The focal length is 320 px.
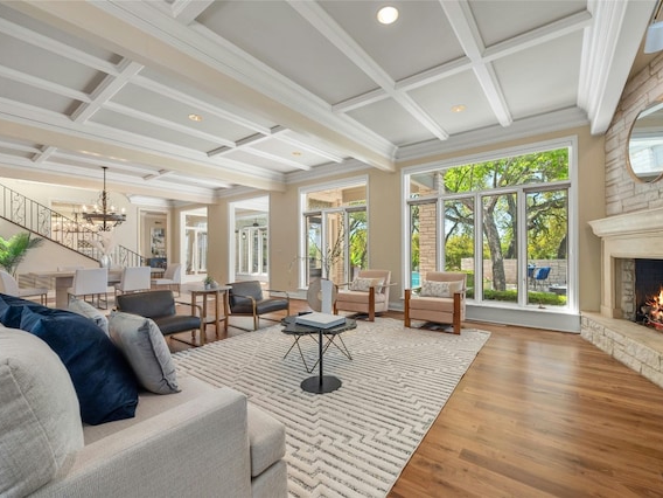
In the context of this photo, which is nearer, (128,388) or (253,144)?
(128,388)

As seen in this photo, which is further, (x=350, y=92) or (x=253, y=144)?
(x=253, y=144)

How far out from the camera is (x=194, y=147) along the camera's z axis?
5.75 metres

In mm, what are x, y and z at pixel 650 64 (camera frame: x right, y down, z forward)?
(3476, -1999, 3292)

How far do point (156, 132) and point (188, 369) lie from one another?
3.66m

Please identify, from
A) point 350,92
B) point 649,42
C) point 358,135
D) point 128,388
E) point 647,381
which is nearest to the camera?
point 128,388

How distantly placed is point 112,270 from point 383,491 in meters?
7.17

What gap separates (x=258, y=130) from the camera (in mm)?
4810

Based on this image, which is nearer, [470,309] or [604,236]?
[604,236]

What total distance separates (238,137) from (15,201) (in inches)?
307

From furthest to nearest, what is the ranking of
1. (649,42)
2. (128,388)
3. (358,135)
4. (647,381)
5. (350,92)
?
(358,135) → (350,92) → (647,381) → (649,42) → (128,388)

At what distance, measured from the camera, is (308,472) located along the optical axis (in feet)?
5.63

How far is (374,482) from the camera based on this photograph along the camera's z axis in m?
1.63

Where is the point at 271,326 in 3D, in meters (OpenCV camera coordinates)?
(-0.91, 1.19, 4.92)

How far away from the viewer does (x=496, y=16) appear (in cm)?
259

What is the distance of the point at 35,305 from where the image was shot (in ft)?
5.65

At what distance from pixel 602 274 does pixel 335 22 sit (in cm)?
447

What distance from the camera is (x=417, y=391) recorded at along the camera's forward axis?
2645mm

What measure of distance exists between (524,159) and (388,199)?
238 cm

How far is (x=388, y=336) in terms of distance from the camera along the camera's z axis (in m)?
4.29

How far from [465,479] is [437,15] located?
10.7 feet

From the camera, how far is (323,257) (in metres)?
7.53

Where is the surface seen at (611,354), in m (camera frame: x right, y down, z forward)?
(3.11, 1.17, 3.39)
